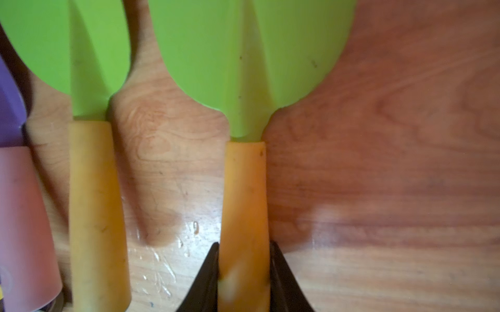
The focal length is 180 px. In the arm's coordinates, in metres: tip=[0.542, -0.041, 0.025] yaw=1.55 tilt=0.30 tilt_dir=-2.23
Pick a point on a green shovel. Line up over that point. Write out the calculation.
Green shovel: pixel (249, 54)
Where the gripper would land: (245, 252)
Gap right in the picture ~ 0.002 m
Gap up in the picture ~ 0.089 m
Picture right, in the arm's axes = (cos(yaw), sin(yaw)) = (cos(1.55), sin(1.55)) = (0.021, 1.000)
Picture up, in the arm's axes = (-sin(yaw), cos(yaw)) = (-1.000, 0.021)
Move = gap right * picture right + gap up * picture up = 0.002 * (0.021, 1.000) + 0.089 * (-1.000, 0.021) = (-0.089, 0.004) m
New position = tip + move = (0.542, -0.041) + (-0.089, 0.004) = (0.453, -0.037) m
Length of the move = sqrt((-0.089)**2 + 0.004**2) = 0.089 m
Lined up already (within 0.02 m)? 0.089 >= 0.02, so no
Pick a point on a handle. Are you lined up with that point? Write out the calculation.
Handle: pixel (98, 236)
Where the gripper would land: (245, 252)
Gap right in the picture ~ -0.075 m
Gap up in the picture ~ 0.009 m
Picture right, in the arm's axes = (cos(yaw), sin(yaw)) = (cos(1.55), sin(1.55)) = (0.021, 1.000)
Picture up, in the arm's axes = (-sin(yaw), cos(yaw)) = (-1.000, 0.021)
Move = gap right * picture right + gap up * picture up = -0.075 * (0.021, 1.000) + 0.009 * (-1.000, 0.021) = (-0.011, -0.075) m
New position = tip + move = (0.542, -0.041) + (-0.011, -0.075) = (0.531, -0.116) m
Length of the move = sqrt((-0.011)**2 + (-0.075)**2) = 0.076 m
Lined up (within 0.02 m)? 0.076 >= 0.02, so no
